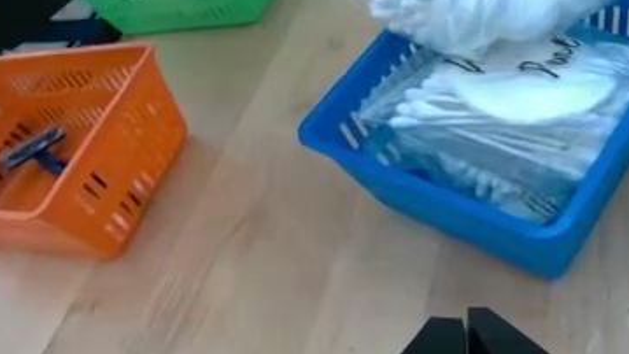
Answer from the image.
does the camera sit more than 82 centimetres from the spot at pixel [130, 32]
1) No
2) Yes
1
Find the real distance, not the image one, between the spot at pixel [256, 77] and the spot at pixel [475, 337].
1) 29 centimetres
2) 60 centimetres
1
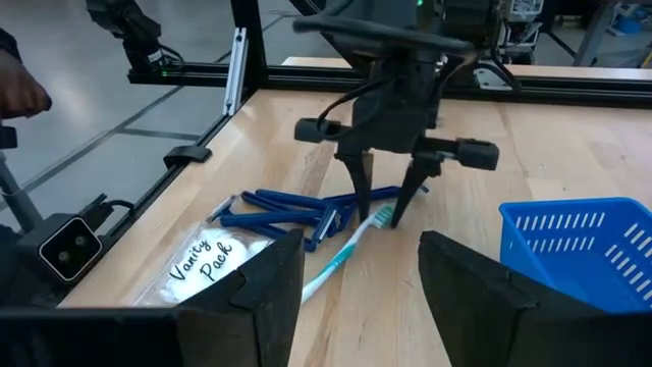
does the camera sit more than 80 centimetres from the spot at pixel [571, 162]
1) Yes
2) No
2
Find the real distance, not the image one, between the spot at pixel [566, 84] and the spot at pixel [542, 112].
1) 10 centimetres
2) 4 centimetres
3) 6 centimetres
1
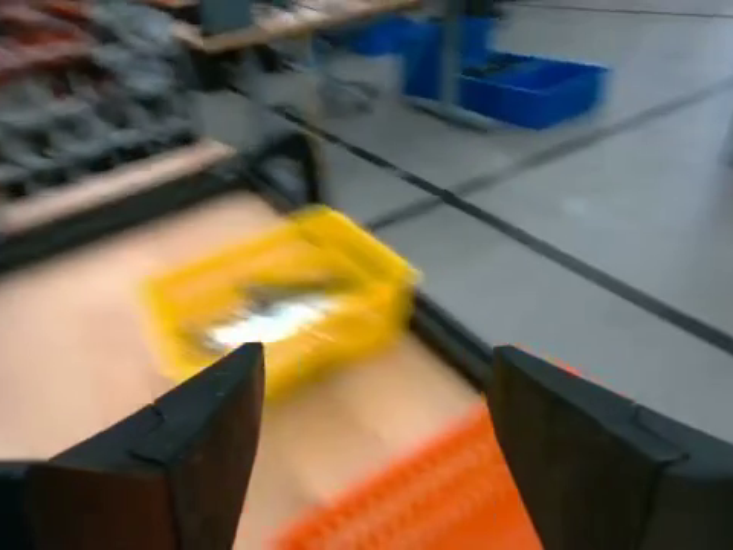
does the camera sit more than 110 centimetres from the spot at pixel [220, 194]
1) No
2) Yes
1
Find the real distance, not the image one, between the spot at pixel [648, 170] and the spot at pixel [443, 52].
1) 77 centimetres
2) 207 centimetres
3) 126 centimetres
3
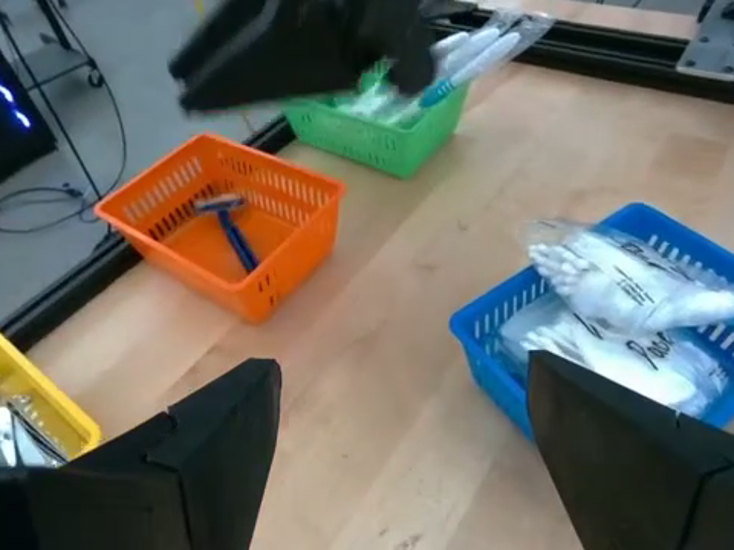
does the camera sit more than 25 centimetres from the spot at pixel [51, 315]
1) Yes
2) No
1
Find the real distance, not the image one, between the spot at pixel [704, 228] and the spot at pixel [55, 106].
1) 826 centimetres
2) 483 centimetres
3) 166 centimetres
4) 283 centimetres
4
